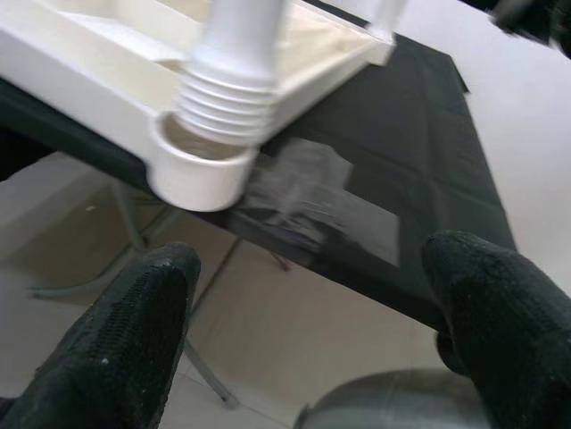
range to the socket cup near [197, 169] (millimeters) = 209
estimated depth of point [341, 96] (millimeters) = 444
the socket cup near [197, 169] → point [206, 26] length (millimeters) = 74
point [206, 26] distance from viewpoint (millimeters) = 176
viewer distance to point [483, 199] (millimeters) = 367
point [30, 268] ↔ point [211, 132] distance (millimeters) = 884
point [417, 200] camera depth (millimeters) = 327
